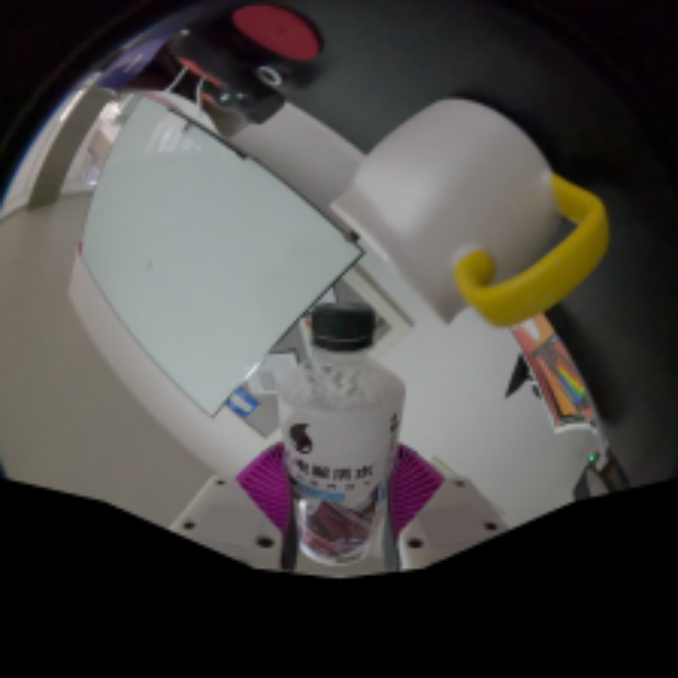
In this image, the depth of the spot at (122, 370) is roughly 144 cm.
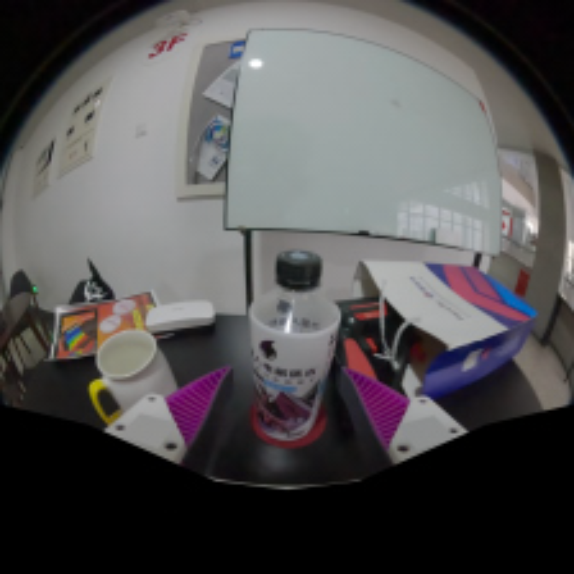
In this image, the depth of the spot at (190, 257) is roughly 112 cm.
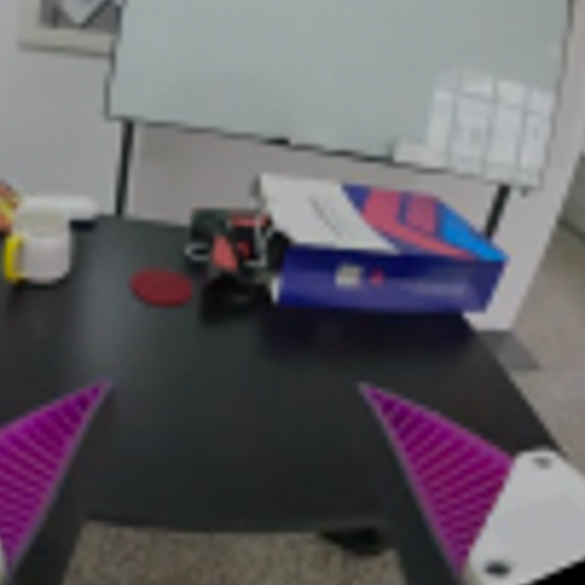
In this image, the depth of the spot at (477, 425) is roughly 61 cm.
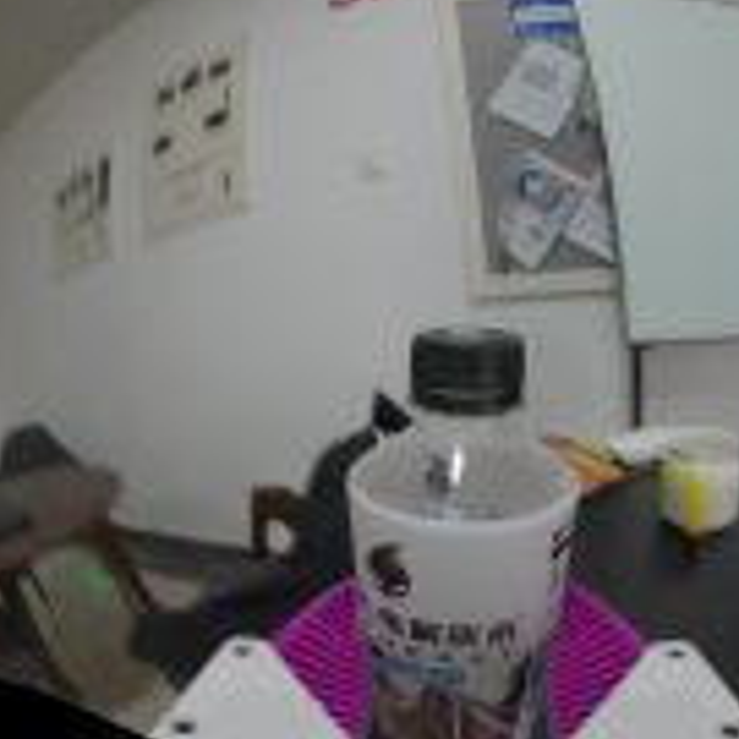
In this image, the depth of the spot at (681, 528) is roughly 38 cm.
